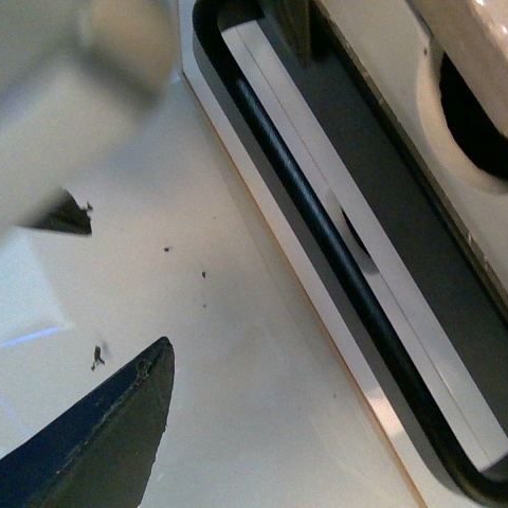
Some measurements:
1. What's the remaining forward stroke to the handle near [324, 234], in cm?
2.2 centimeters
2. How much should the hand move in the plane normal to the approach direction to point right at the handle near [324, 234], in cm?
Left by 0.5 centimeters; up by 2.1 centimeters
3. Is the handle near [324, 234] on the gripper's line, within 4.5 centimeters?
Yes
